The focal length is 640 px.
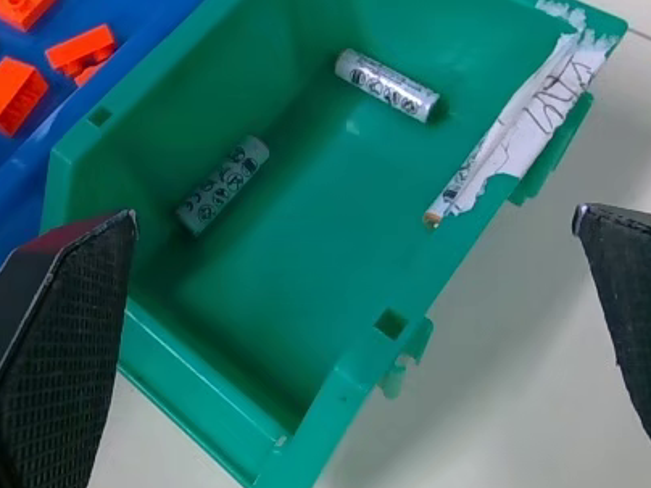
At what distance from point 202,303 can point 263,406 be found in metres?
0.068

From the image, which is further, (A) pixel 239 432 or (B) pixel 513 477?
(B) pixel 513 477

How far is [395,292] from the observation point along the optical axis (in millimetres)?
170

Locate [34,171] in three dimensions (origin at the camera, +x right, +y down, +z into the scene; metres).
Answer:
(-0.096, -0.024, 0.200)

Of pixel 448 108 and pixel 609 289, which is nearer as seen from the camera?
pixel 609 289

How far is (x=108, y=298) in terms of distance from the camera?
0.086m

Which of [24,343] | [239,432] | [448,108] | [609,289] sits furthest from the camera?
[448,108]

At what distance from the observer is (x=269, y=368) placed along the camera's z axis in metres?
0.228

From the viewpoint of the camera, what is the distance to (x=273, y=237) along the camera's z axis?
0.818ft

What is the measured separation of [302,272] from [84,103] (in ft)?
0.329

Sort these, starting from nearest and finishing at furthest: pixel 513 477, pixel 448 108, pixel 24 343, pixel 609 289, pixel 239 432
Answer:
pixel 24 343
pixel 609 289
pixel 239 432
pixel 513 477
pixel 448 108

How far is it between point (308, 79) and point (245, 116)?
0.130 feet

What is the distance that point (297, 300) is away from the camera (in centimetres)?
23.9

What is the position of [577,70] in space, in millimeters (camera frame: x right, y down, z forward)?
(79, -55, 203)

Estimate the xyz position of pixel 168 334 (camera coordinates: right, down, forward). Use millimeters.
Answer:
(-47, 27, 189)

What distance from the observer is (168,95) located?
203 millimetres

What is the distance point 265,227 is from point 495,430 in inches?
4.28

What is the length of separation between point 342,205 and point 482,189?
0.257 ft

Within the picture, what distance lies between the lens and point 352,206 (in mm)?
253

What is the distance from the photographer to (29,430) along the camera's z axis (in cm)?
6.2

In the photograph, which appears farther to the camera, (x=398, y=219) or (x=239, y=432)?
(x=398, y=219)

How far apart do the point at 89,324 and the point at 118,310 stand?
13mm

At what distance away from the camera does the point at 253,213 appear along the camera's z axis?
25.3cm
